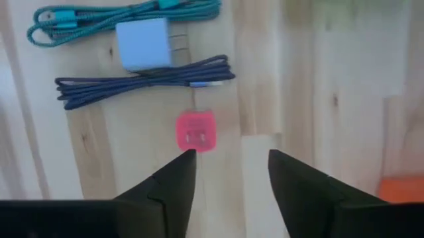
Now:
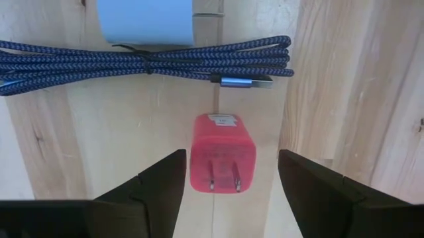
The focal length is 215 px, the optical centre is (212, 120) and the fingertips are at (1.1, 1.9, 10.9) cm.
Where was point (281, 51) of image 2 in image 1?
[223, 63]
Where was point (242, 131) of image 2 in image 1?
[207, 112]
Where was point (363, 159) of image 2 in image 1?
[303, 129]
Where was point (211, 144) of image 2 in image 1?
[188, 119]
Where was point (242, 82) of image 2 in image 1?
[203, 84]
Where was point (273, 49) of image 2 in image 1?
[218, 62]
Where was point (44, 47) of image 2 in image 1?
[88, 78]
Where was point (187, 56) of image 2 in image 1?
[170, 73]
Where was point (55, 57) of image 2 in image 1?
[95, 83]
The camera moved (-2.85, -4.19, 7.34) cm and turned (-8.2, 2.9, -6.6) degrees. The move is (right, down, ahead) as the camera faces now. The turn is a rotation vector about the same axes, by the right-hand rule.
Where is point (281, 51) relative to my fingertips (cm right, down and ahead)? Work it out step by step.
Match in image 1: (223, 63)
Lens distortion: small
Corrected for the turn = (223, 63) rotated by (8.2, -2.9, 6.6) degrees = (221, 30)
Disparity in x = 221 − 281 = -60 px
Pixels from centre = 221 − 212 = 9 px
Depth = (focal length × move right − pixels from centre × move ahead) / disparity = (215 × (-2.85) − 9 × 7.34) / (-60) = (-612.75 − 66.06) / (-60) = -678.81 / (-60) = 11.3 cm
Right of the camera = (x − centre x) × depth / focal length = (281 − 212) × 11.3 / 215 = 3.6 cm
Down from the camera = (y − centre y) × depth / focal length = (51 − 120) × 11.3 / 215 = -3.6 cm
From the fingertips = (right, down, depth) − fingertips = (3.6, -3.6, 11.3) − (1.1, 1.9, 10.9) = (2.5, -5.5, 0.4) cm
Between the fingers? no
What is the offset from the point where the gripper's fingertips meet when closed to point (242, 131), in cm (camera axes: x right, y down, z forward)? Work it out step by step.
Match in image 1: (207, 112)
Lens distortion: small
Corrected for the turn = (207, 112) rotated by (8.2, -2.9, 6.6) degrees = (199, 80)
Disparity in y = 80 − 131 = -51 px
Pixels from centre = 80 − 120 = -40 px
Depth = (focal length × move down − pixels from centre × move ahead) / disparity = (215 × (-4.19) − (-40) × 7.34) / (-51) = (-900.85 − (-293.6)) / (-51) = -607.25 / (-51) = 11.9 cm
Right of the camera = (x − centre x) × depth / focal length = (242 − 212) × 11.9 / 215 = 1.7 cm
Down from the camera = (y − centre y) × depth / focal length = (131 − 120) × 11.9 / 215 = 0.6 cm
From the fingertips = (right, down, depth) − fingertips = (1.7, 0.6, 11.9) − (1.1, 1.9, 10.9) = (0.6, -1.3, 1.0) cm
Between the fingers? maybe
